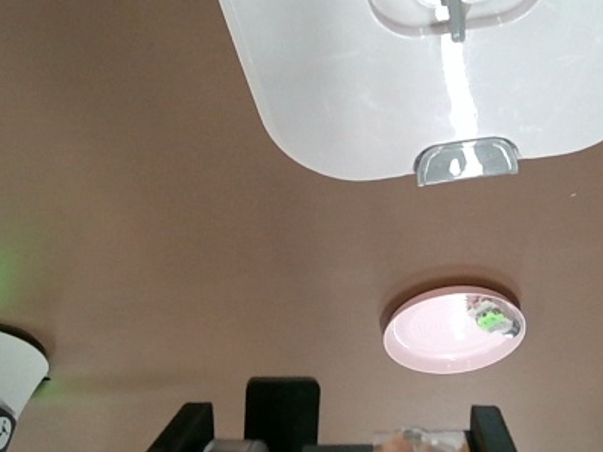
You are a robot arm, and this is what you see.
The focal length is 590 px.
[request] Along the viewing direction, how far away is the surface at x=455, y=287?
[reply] 68.9 cm
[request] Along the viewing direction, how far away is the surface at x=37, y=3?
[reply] 46.8 cm
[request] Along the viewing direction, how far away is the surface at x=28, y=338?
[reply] 79.6 cm
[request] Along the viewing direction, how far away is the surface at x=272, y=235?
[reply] 64.4 cm
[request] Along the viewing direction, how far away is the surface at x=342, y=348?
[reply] 80.1 cm
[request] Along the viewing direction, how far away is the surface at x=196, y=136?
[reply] 55.2 cm
